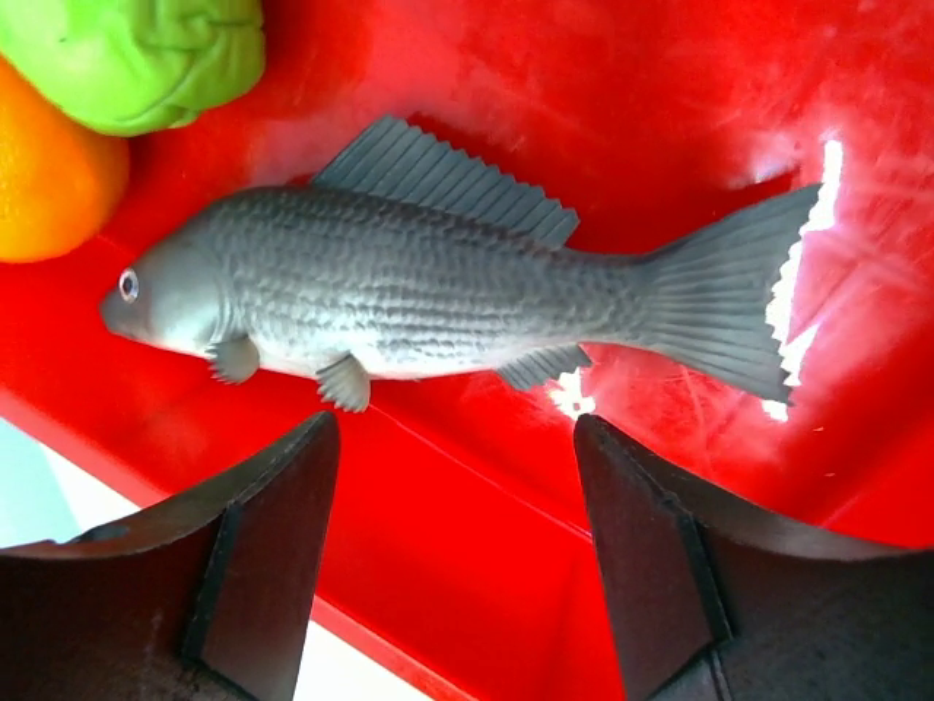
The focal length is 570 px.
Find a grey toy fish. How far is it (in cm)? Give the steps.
Position in the image: (423, 285)
Opposite edges: (158, 244), (791, 300)
Span in the image = √((791 − 158)² + (300 − 244)²) = 635 px
Physical span ≈ 18.6 cm
Depth = focal length × physical span / span in the image = 570 × 18.6 / 635 = 16.7 cm
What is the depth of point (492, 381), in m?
0.20
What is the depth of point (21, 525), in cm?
34.0
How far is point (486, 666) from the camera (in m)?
0.16
